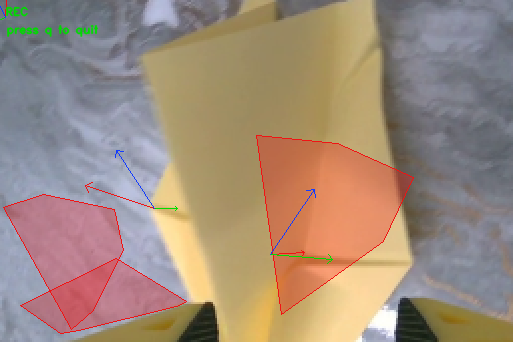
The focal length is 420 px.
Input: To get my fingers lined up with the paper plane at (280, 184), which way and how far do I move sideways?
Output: left 0.8 cm
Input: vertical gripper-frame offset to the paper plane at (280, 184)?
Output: up 0.1 cm
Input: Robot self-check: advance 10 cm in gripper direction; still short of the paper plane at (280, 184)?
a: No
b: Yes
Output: a: No
